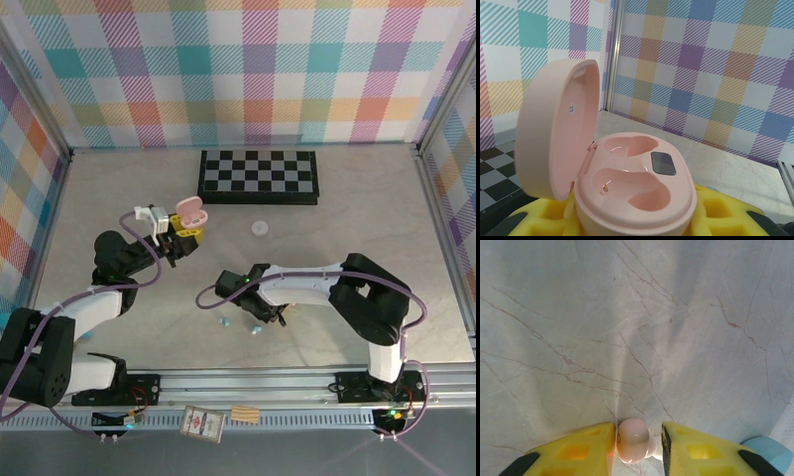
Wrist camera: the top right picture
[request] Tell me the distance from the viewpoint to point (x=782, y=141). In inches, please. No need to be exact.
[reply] 26 in.
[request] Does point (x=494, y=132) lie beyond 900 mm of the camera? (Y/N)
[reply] N.
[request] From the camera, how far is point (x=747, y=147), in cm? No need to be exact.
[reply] 73 cm.
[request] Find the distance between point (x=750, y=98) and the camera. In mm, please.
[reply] 686 mm.
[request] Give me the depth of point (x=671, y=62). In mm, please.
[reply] 785 mm.
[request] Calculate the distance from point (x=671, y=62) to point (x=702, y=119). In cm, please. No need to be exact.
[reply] 26 cm.
